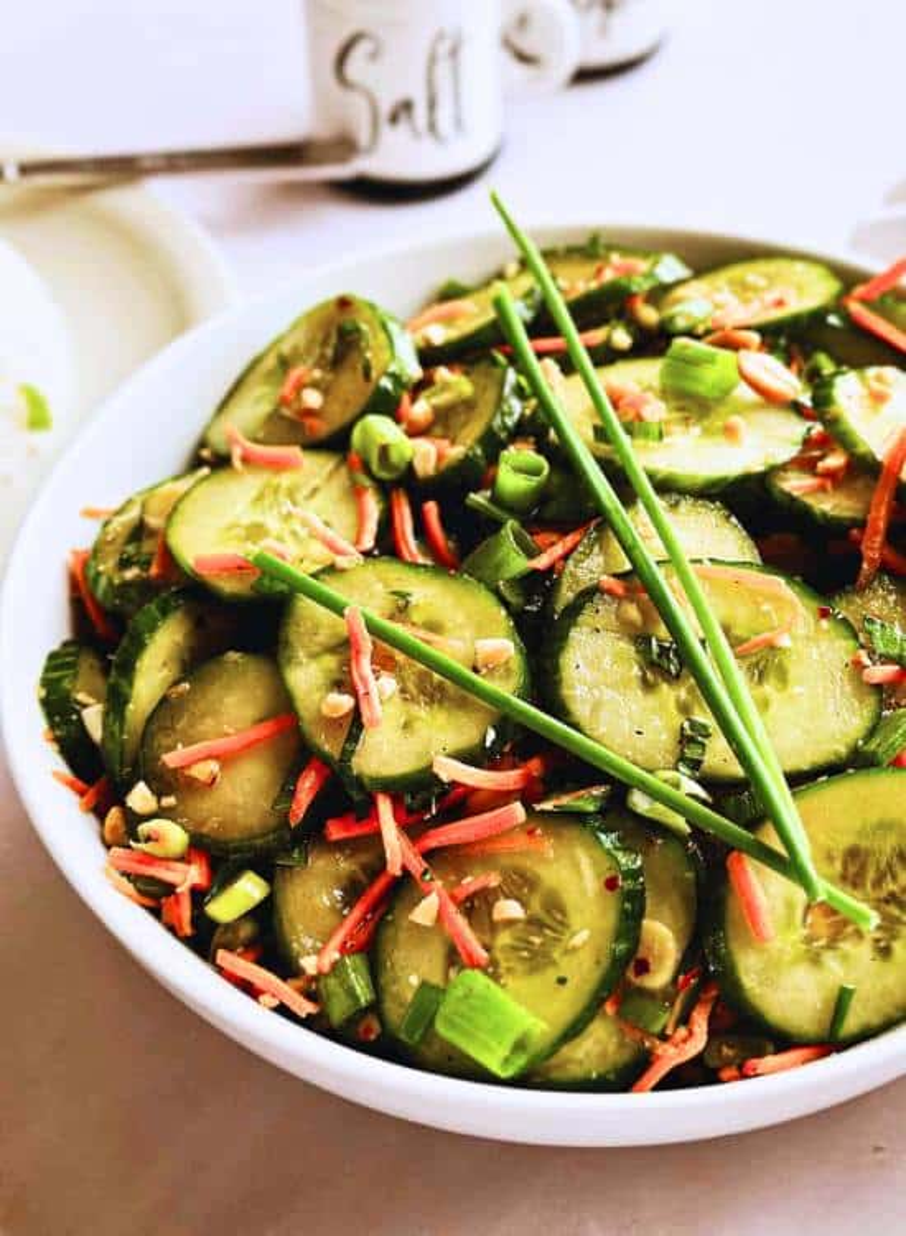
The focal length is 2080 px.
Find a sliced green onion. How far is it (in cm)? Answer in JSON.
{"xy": [488, 1024], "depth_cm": 27.8}
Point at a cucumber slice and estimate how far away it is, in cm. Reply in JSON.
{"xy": [661, 702], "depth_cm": 29.8}
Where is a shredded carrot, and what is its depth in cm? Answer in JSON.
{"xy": [231, 742], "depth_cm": 30.5}
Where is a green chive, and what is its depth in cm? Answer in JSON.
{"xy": [546, 727], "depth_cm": 28.4}
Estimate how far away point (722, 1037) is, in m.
0.290
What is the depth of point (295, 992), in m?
0.293
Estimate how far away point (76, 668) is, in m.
0.334
